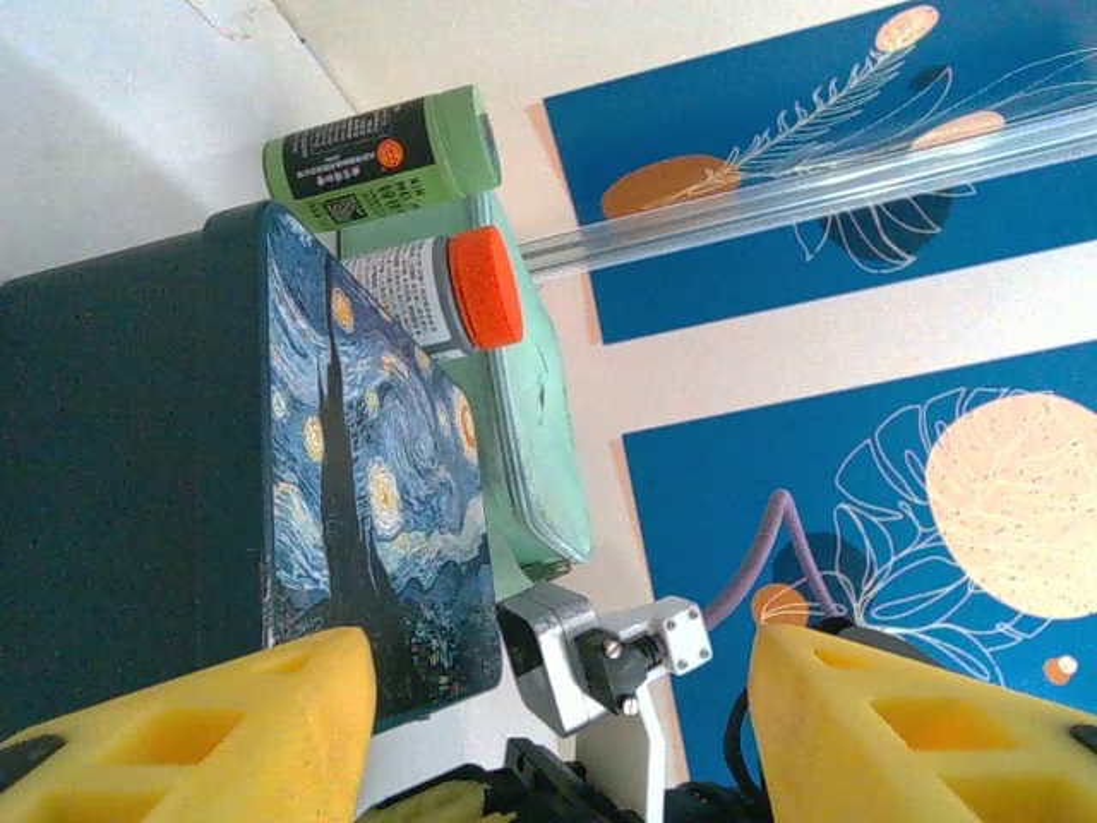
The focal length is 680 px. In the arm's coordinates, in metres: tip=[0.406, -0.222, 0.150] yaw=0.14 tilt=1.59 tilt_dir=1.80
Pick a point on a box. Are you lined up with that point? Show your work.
Box: pixel (345, 498)
Where the gripper would land if it went straight down: (175, 740)
Offset right in the picture: about -0.001 m
Offset up in the picture: about 0.075 m
Picture right, in the arm's axes = (cos(yaw), sin(yaw)) = (cos(0.14), sin(0.14)) = (0.990, 0.140)
Picture up, in the arm's axes = (-sin(yaw), cos(yaw)) = (-0.140, 0.990)
Move = offset right * picture right + offset up * picture up = -0.001 * (0.990, 0.140) + 0.075 * (-0.140, 0.990) = (-0.011, 0.074) m
Target = tip + move = (0.406, -0.222) + (-0.011, 0.074) = (0.395, -0.148) m
Length of the move = sqrt((-0.011)^2 + 0.074^2) = 0.075 m
Lined up (within 0.02 m)? 0.075 >= 0.02, so no
